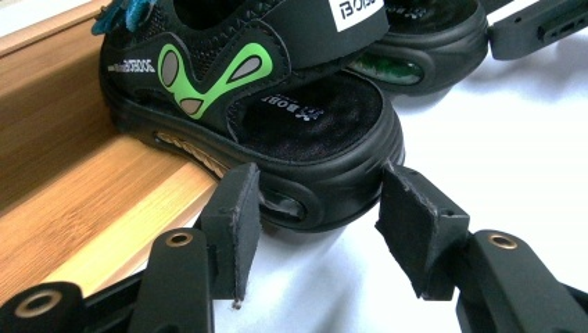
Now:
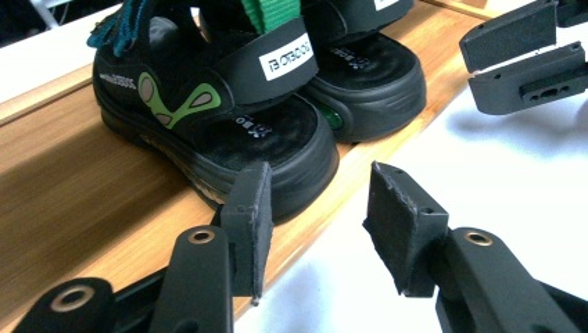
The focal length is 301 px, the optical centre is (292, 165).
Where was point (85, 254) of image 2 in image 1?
[37, 183]
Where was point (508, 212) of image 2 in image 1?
[429, 122]
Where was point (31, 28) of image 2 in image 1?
out of view
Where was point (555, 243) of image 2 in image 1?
[465, 141]
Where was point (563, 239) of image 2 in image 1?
[472, 137]
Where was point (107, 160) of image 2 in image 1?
[56, 106]
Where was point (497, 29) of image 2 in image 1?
out of view
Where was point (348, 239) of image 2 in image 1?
hidden
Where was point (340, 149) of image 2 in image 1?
hidden
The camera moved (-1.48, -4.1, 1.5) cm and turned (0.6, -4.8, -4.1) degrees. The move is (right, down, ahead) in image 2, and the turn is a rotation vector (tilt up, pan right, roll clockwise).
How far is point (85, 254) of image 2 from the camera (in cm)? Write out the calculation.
Same point in image 1: (37, 183)
Lens distortion: small
Corrected for the turn = (37, 183) rotated by (-0.6, 4.8, 4.1) degrees = (77, 169)
Parallax in y = 169 - 254 = -85 px
Pixels from centre = 169 - 165 = 4 px
Depth = (focal length · move down - pixels from centre · move ahead) / parallax = (301 · (-4.1) - 4 · 1.5) / (-85) = (-1234.1 - 6) / (-85) = -1240.1 / (-85) = 14.6 cm
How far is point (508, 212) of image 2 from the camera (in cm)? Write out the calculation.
Same point in image 1: (429, 122)
Lens distortion: small
Corrected for the turn = (429, 122) rotated by (-0.6, 4.8, 4.1) degrees = (463, 135)
Parallax in y = 135 - 212 = -77 px
Pixels from centre = 135 - 165 = -30 px
Depth = (focal length · move down - pixels from centre · move ahead) / parallax = (301 · (-4.1) - (-30) · 1.5) / (-77) = (-1234.1 - (-45)) / (-77) = -1189.1 / (-77) = 15.4 cm
